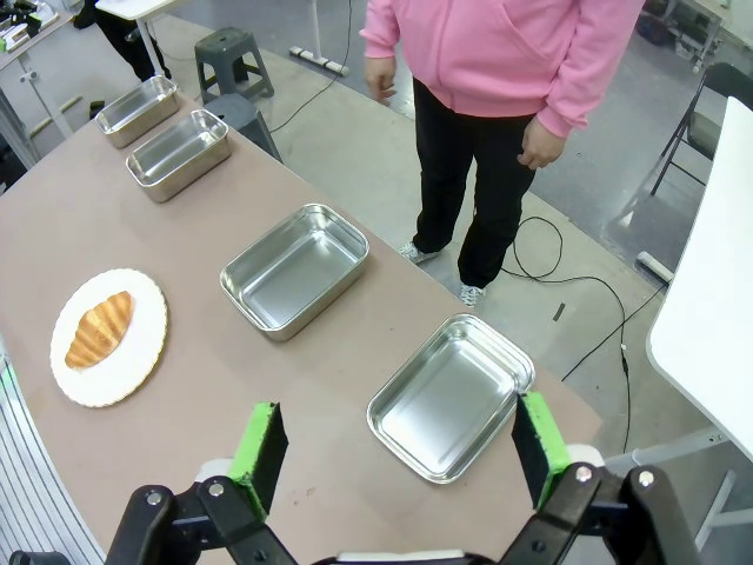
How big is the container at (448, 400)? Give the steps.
Physical size ≈ 18.1 cm
Edge pixels: (398, 456), (506, 339)
Apparent size = √((506 − 398)² + (456 − 339)²) = 159 px
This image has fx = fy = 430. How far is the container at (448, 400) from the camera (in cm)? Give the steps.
Depth = focal length × physical size ÷ apparent size = 430 × 18.1 ÷ 159 = 48.9 cm
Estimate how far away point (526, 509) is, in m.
0.44
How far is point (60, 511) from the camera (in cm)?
54.0
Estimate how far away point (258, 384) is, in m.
0.52
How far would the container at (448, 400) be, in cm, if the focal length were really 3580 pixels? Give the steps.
Depth = focal length × physical size ÷ apparent size = 3580 × 18.1 ÷ 159 = 407.5 cm
